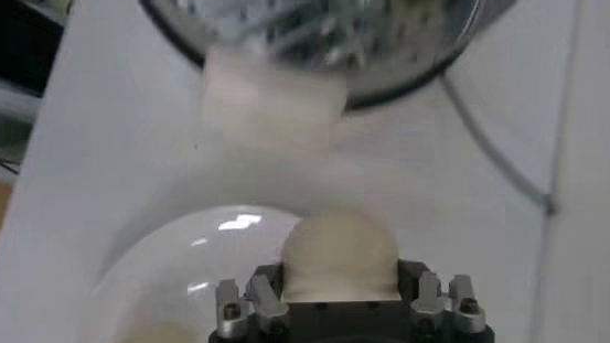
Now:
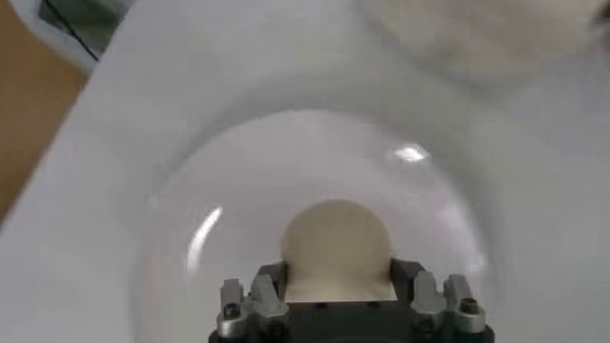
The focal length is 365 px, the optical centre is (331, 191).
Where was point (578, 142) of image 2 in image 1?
[431, 175]
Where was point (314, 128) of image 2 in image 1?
[200, 228]
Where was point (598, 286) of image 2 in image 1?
[478, 288]
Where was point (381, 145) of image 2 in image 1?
[260, 226]
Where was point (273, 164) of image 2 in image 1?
[173, 267]
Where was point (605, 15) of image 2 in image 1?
[422, 70]
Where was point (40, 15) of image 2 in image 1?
out of view
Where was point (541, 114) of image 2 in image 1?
[393, 160]
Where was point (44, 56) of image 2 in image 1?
out of view
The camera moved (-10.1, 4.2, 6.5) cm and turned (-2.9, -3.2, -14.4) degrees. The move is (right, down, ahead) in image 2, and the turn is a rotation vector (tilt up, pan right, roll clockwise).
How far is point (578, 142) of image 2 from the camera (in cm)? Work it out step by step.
Same point in image 1: (431, 175)
Lens distortion: small
Corrected for the turn = (431, 175) rotated by (2.9, 3.2, 14.4) degrees = (456, 185)
Shift in x = 456 - 578 = -122 px
Pixels from centre = 456 - 331 = 125 px
Depth = (focal length * move right - pixels from centre * move ahead) / shift = (365 * (-10.1) - 125 * 6.5) / (-122) = (-3686.5 - 812.5) / (-122) = -4499 / (-122) = 36.9 cm
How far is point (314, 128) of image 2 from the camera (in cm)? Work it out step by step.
Same point in image 1: (200, 228)
Lens distortion: small
Corrected for the turn = (200, 228) rotated by (2.9, 3.2, 14.4) degrees = (220, 179)
Shift in x = 220 - 314 = -94 px
Pixels from centre = 220 - 331 = -111 px
Depth = (focal length * move right - pixels from centre * move ahead) / shift = (365 * (-10.1) - (-111) * 6.5) / (-94) = (-3686.5 - (-721.5)) / (-94) = -2965 / (-94) = 31.5 cm
